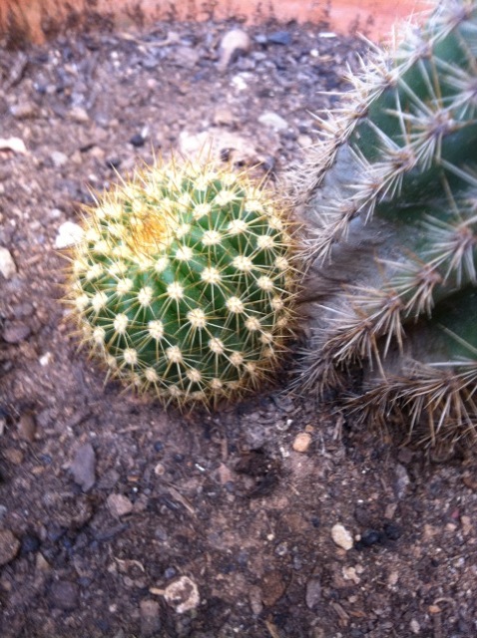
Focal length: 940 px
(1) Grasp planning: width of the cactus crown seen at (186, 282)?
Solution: The cactus crown seen at (186, 282) is approximately 2.3 inches in width.
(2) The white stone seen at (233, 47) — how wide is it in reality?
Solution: The white stone seen at (233, 47) measures 0.3 inches across.
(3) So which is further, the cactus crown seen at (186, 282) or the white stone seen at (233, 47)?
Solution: Of the cactus crown seen at (186, 282) and the white stone seen at (233, 47), the more distant from the viewpoint is the white stone.
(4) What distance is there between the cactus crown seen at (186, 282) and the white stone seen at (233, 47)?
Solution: As the crow flies, the cactus crown seen at (186, 282) to the white stone seen at (233, 47) is 5.3 inches.
